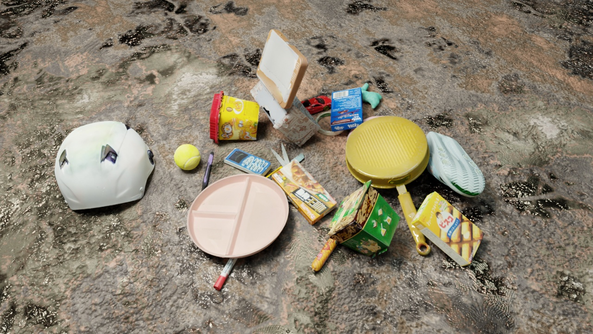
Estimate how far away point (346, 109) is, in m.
1.149
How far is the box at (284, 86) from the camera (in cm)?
107.7
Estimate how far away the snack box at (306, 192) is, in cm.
99.3
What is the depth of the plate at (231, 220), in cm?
95.4
